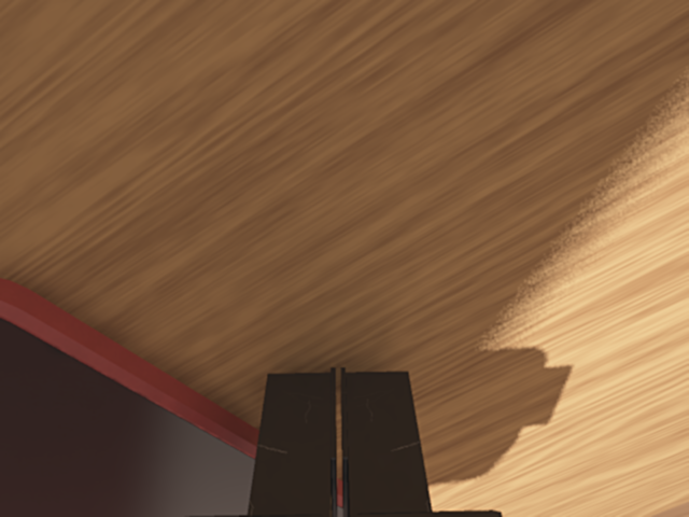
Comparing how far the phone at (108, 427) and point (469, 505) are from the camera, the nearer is the phone at (108, 427).
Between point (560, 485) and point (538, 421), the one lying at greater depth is point (560, 485).
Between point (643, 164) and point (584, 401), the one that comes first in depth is point (643, 164).
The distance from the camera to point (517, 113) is 3.5 inches.
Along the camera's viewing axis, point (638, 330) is 5.1 inches out.
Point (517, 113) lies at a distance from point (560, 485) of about 5.5 inches.
